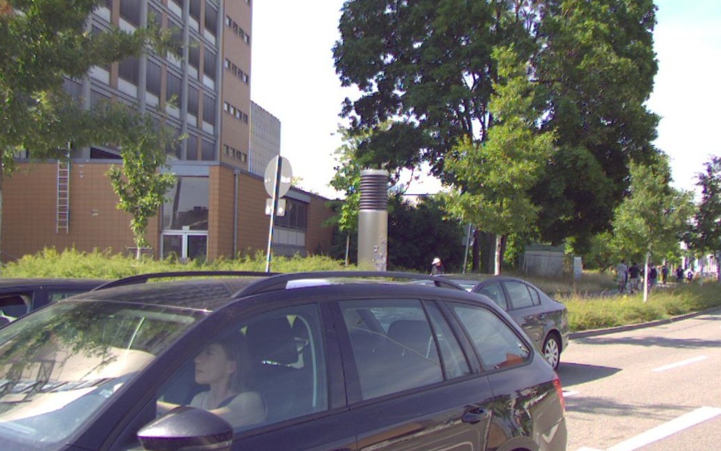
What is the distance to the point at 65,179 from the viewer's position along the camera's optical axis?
88.9 ft

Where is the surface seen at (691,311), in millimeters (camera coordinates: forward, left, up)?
(27187, -11667, -3046)

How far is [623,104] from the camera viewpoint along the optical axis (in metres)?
33.7

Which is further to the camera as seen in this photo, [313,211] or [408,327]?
[313,211]

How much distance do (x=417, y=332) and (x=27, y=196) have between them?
27.6 metres

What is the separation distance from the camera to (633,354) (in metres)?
13.6

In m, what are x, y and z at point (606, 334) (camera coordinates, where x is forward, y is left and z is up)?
(17.81, -5.79, -2.57)

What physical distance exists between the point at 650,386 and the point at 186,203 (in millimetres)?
23460

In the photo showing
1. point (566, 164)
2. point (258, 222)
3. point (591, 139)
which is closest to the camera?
point (258, 222)

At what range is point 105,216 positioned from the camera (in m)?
27.0

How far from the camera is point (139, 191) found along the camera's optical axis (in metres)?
20.8

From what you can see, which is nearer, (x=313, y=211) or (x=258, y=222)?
(x=258, y=222)

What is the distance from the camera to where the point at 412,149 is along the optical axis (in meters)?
46.0

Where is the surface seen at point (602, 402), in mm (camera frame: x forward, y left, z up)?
(8441, -2725, -1973)

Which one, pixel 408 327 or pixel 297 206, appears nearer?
pixel 408 327

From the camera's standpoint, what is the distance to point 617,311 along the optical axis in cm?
2160

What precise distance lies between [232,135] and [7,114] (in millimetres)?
55995

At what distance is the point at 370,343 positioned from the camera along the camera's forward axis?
365 centimetres

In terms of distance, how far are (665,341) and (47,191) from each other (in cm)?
2258

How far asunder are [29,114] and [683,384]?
8.91m

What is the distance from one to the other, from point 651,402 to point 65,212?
24.2 metres

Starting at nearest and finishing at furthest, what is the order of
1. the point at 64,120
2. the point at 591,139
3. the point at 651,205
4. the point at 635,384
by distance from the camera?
the point at 64,120 → the point at 635,384 → the point at 651,205 → the point at 591,139

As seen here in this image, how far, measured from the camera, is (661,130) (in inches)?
1427
